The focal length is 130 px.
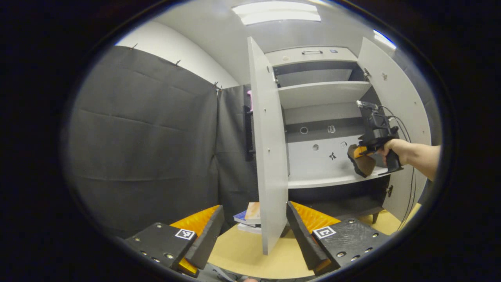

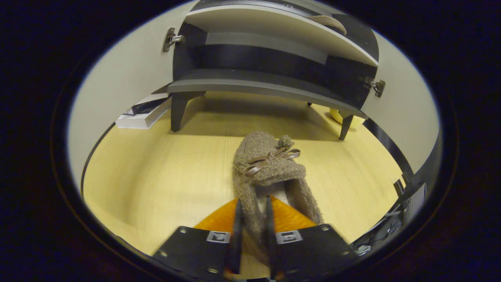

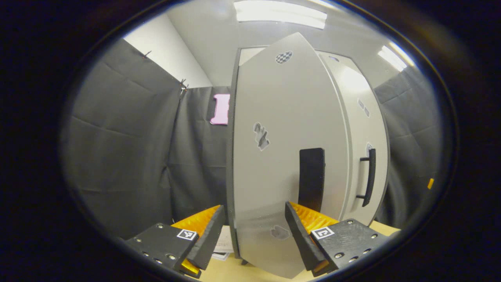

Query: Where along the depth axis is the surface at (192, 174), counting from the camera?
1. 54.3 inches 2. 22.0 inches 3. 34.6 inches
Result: 3. 34.6 inches
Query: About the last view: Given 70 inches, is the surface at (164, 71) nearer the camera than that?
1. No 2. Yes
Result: 2. Yes
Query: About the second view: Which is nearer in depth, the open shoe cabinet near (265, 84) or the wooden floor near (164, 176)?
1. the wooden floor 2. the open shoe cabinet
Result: 1. the wooden floor
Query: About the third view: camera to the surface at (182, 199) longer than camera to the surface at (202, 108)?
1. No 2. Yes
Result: 1. No
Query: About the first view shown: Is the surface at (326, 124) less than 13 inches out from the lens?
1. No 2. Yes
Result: 1. No
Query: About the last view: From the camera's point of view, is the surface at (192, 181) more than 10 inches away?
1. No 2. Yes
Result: 2. Yes
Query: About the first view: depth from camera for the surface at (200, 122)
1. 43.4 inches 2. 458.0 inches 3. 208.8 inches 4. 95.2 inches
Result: 1. 43.4 inches
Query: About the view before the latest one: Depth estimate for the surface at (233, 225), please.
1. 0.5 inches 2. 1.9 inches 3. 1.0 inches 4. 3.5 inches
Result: 4. 3.5 inches
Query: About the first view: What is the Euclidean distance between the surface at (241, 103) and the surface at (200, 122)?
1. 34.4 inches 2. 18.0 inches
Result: 2. 18.0 inches
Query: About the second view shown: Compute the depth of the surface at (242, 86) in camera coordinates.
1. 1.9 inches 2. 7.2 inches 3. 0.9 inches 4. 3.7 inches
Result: 2. 7.2 inches
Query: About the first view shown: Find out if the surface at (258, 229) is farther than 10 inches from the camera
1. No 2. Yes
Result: 2. Yes
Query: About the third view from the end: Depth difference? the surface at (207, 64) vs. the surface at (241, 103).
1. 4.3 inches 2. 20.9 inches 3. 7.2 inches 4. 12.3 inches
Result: 4. 12.3 inches
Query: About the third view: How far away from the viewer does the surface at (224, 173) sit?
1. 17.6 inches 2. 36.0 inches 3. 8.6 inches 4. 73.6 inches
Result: 2. 36.0 inches
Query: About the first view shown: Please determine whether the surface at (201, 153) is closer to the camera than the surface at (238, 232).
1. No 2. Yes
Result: 1. No
